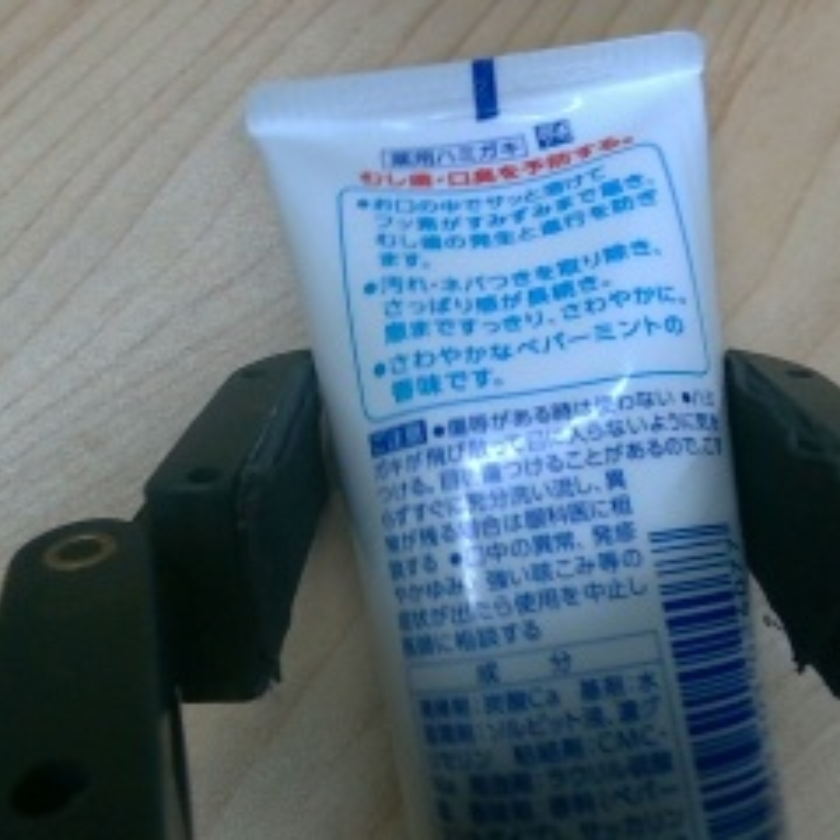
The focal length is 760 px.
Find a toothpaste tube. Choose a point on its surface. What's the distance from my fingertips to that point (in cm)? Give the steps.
Where the fingertips would meet: pixel (530, 434), depth: about 11.2 cm
Toothpaste tube: pixel (544, 460), depth: about 8.1 cm
Ahead = object depth - fingertip depth = 8.1 - 11.2 = -3.1 cm
Right of the fingertips: about -0.1 cm
Down from the fingertips: about 0.2 cm
Total distance = sqrt(ahead^2 + right^2 + down^2) = sqrt((-3.1)^2 + (-0.1)^2 + 0.2^2) = 3.1 cm
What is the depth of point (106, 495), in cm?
10.7
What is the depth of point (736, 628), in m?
0.082
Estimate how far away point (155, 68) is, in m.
0.112
